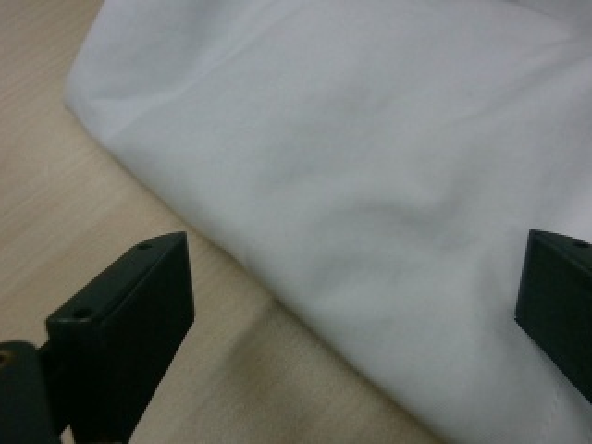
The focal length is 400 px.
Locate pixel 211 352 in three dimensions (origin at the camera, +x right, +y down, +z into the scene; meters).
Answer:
(-0.024, 0.038, 0.119)

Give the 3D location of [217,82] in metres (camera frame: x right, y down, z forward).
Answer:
(-0.029, -0.053, 0.153)

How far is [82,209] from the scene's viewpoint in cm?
15.8

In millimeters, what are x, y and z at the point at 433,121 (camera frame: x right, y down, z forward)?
(47, -35, 134)

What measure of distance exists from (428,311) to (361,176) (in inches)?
1.68

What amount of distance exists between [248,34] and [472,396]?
5.95 inches

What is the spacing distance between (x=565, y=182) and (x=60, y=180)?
0.182 metres

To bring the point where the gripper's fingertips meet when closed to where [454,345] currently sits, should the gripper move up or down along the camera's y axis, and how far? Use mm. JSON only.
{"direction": "down", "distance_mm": 21}

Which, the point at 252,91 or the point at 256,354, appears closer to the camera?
the point at 256,354

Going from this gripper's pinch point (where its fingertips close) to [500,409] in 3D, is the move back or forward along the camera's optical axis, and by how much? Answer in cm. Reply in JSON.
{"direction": "back", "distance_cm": 3.3}

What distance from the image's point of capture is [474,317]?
88mm

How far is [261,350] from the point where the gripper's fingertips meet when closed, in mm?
41

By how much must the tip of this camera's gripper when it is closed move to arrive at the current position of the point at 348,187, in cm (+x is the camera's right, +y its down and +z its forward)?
(-0.3, -1.6, 0.0)

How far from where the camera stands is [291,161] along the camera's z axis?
121 millimetres

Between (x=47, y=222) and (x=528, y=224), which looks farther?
(x=47, y=222)

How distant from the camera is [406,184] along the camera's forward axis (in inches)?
4.32

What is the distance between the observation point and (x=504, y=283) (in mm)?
91

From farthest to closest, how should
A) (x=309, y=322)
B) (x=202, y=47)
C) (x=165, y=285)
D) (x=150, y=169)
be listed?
(x=202, y=47)
(x=150, y=169)
(x=309, y=322)
(x=165, y=285)

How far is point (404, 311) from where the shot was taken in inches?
3.60

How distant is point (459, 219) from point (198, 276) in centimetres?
8.0

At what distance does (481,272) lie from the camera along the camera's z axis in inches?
3.67

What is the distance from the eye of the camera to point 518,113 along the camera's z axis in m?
0.127

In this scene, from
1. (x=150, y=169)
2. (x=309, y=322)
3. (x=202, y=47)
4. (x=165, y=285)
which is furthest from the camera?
(x=202, y=47)

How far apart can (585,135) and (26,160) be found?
0.218m

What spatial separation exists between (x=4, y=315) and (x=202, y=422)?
0.084 metres

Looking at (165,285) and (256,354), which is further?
(256,354)

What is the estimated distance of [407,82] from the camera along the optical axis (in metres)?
0.144
